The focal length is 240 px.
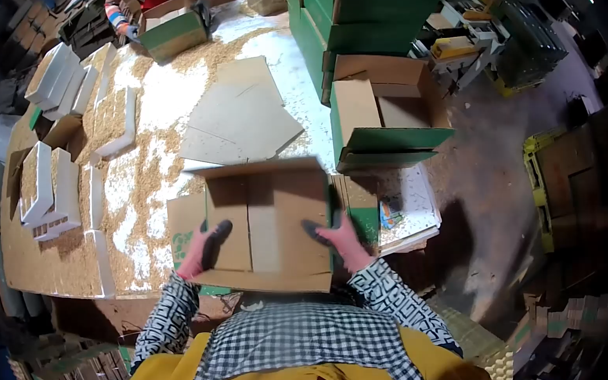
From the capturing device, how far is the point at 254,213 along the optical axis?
1.445 ft

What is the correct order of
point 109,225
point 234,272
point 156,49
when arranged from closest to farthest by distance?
point 234,272, point 109,225, point 156,49

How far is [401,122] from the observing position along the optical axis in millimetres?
554

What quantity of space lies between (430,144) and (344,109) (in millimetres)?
220

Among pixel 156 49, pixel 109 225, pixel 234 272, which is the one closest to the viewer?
pixel 234 272

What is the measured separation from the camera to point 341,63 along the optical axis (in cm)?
53.1

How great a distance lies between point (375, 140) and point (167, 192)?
2.043 ft

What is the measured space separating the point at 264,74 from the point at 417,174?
24.10 inches

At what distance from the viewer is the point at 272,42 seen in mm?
794

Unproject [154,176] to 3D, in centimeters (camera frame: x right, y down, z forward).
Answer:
(-48.9, -4.0, 68.1)

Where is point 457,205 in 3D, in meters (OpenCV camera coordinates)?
(1.061, 0.117, 1.406)

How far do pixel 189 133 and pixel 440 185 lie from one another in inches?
60.11

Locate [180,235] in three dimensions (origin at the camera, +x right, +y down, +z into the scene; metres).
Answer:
(-0.332, 0.127, 0.580)

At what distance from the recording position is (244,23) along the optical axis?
808 millimetres

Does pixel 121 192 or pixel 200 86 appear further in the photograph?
pixel 200 86

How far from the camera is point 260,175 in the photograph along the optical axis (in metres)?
0.44

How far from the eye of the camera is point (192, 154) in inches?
27.36

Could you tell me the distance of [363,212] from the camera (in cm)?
64.5

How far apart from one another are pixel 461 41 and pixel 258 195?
1.30 meters

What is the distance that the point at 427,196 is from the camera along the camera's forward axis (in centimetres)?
68.9

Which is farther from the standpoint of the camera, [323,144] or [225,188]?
[323,144]

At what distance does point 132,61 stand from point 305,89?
0.83 meters

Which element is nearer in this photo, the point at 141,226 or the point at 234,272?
the point at 234,272
